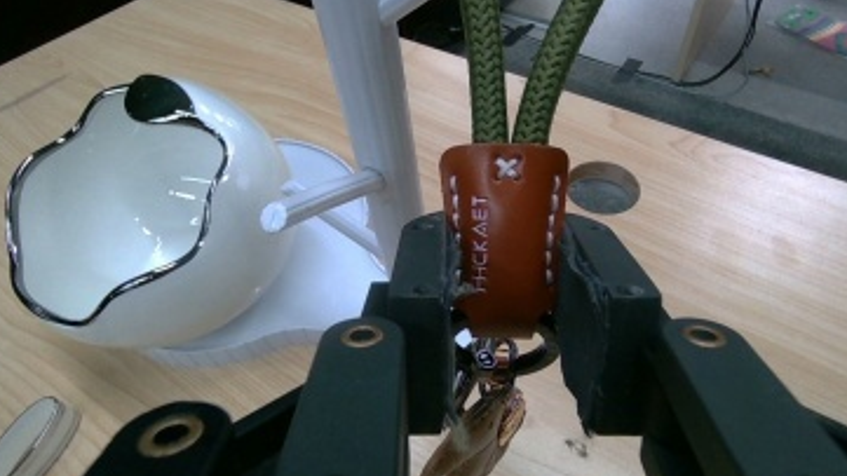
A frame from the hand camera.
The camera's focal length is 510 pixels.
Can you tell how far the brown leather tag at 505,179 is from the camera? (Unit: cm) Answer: ~8.7 cm
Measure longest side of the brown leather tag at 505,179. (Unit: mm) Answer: ~34 mm
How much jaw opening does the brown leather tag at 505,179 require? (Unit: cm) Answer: ~1.9 cm
